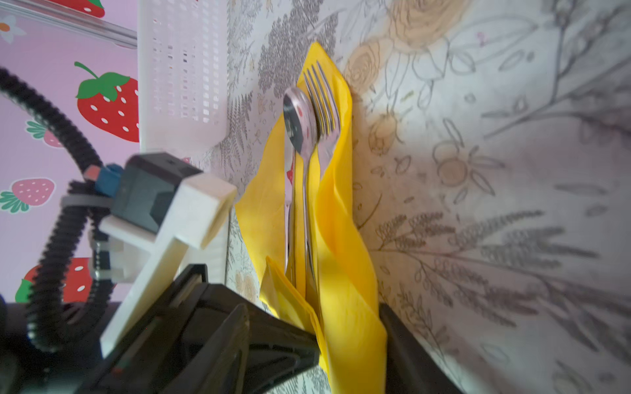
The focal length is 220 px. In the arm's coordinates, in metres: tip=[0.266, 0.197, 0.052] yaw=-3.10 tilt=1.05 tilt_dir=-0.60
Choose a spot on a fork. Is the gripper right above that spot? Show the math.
Fork: at (322, 99)
Going straight down, the gripper lands at: (372, 295)
Gap right in the image ~ -0.027 m
Gap up in the image ~ 0.110 m
Image right, in the arm's axes = (cos(yaw), sin(yaw)) = (cos(-3.10), sin(-3.10)) = (-0.999, -0.042)
Image up, in the arm's axes = (-sin(yaw), cos(yaw)) = (0.042, -0.999)
Move = gap right * image right + gap up * image up = -0.027 * (-0.999, -0.042) + 0.110 * (0.042, -0.999) = (0.032, -0.109) m
New position = tip + move = (0.266, 0.197) + (0.032, -0.109) = (0.298, 0.088) m
Length of the move = sqrt(0.032**2 + (-0.109)**2) = 0.114 m
Lined up (within 0.02 m)? 0.114 >= 0.02, so no
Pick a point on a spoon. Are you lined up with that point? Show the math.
Spoon: at (300, 119)
Going straight down, the gripper lands at: (372, 295)
Gap right in the image ~ -0.042 m
Gap up in the image ~ 0.101 m
Image right, in the arm's axes = (cos(yaw), sin(yaw)) = (cos(-3.10), sin(-3.10)) = (-0.999, -0.042)
Image up, in the arm's axes = (-sin(yaw), cos(yaw)) = (0.042, -0.999)
Move = gap right * image right + gap up * image up = -0.042 * (-0.999, -0.042) + 0.101 * (0.042, -0.999) = (0.046, -0.099) m
New position = tip + move = (0.266, 0.197) + (0.046, -0.099) = (0.312, 0.098) m
Length of the move = sqrt(0.046**2 + (-0.099)**2) = 0.109 m
Lined up (within 0.02 m)? 0.109 >= 0.02, so no
